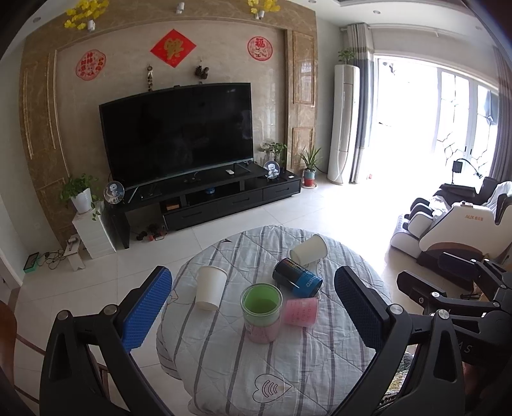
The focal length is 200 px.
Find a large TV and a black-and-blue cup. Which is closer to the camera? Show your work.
Large TV: at (179, 134), depth ~ 160.1 cm
Black-and-blue cup: at (298, 277), depth ~ 41.6 cm
Comparison: 41.6 < 160.1
Closer to the camera: black-and-blue cup
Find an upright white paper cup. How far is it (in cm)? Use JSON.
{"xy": [210, 290], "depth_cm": 39.6}
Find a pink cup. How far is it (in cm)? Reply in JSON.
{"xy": [301, 311], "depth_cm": 34.7}
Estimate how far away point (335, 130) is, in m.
2.412
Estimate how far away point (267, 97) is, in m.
1.998
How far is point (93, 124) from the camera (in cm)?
120.7
